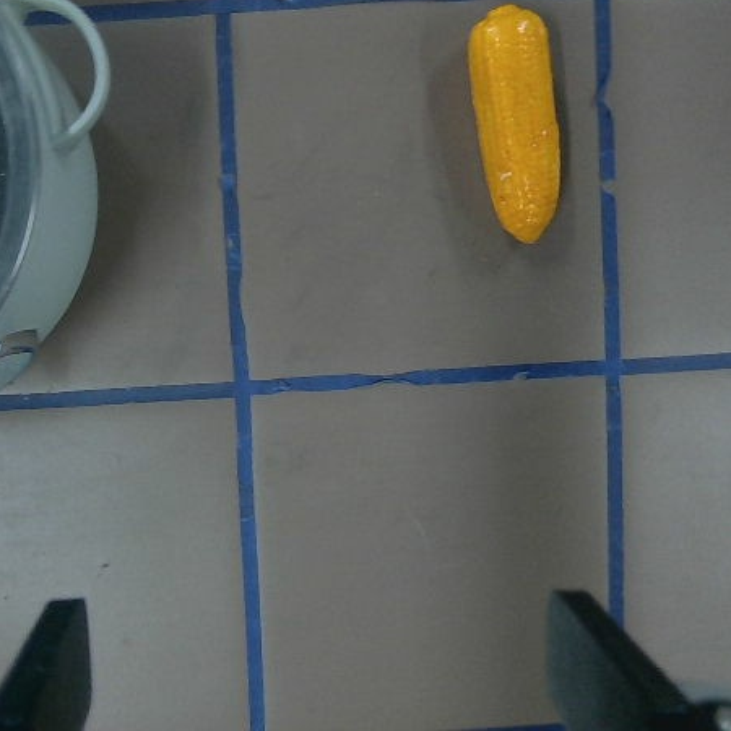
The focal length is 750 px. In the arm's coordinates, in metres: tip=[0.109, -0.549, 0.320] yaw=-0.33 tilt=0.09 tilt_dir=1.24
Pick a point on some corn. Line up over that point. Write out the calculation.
Corn: at (510, 72)
Spot straight below the gripper: (278, 433)
Error right in the image ≈ 0.136 m
Error up in the image ≈ 0.209 m
Image right, in the arm's axes = (cos(yaw), sin(yaw)) = (cos(-0.33), sin(-0.33)) = (0.946, -0.324)
Image up, in the arm's axes = (-sin(yaw), cos(yaw)) = (0.324, 0.946)
Move = error right × image right + error up × image up = 0.136 × (0.946, -0.324) + 0.209 × (0.324, 0.946) = (0.196, 0.154) m
New position = tip + move = (0.109, -0.549) + (0.196, 0.154) = (0.305, -0.395) m
Length of the move = √(0.196² + 0.154²) = 0.249 m
Lined up already (within 0.02 m)? 0.249 ≥ 0.02, so no
